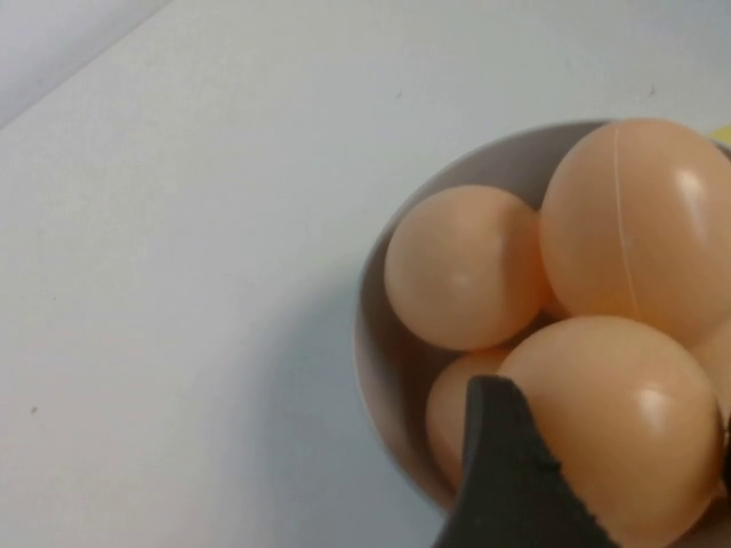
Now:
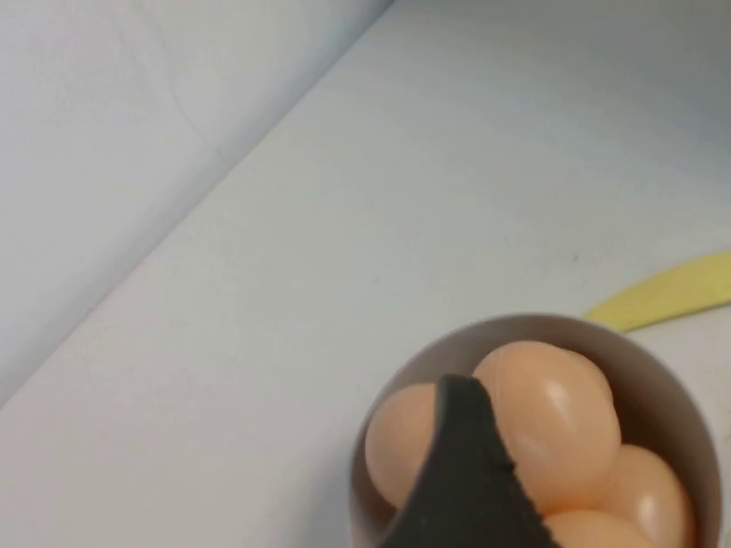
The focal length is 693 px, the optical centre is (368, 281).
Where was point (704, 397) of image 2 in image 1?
out of view
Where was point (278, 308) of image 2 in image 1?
[270, 118]
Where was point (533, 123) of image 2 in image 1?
out of view
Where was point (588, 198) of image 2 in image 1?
[673, 22]
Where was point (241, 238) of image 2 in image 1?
[231, 34]
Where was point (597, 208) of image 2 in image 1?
[684, 35]
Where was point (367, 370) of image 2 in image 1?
[376, 195]
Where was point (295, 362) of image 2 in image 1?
[287, 179]
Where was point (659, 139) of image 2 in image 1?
out of view
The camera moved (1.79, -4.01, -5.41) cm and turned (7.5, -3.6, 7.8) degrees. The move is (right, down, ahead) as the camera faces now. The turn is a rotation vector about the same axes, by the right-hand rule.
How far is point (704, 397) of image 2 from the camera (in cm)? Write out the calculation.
Same point in image 1: out of view, so can't triangulate
Depth: about 25.1 cm
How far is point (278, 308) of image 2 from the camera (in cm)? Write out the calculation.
Same point in image 1: (270, 118)
Lens distortion: small
With the camera's turn undone = (270, 118) rotated by (-7.5, 3.6, -7.8) degrees = (301, 223)
Parallax in y = 223 - 308 = -85 px
Pixels from centre = 223 - 281 = -58 px
Depth = (focal length * move down - pixels from centre * move ahead) / parallax = (693 * (-4.01) - (-58) * (-5.41)) / (-85) = (-2778.93 - 313.78) / (-85) = -3092.71 / (-85) = 36.4 cm
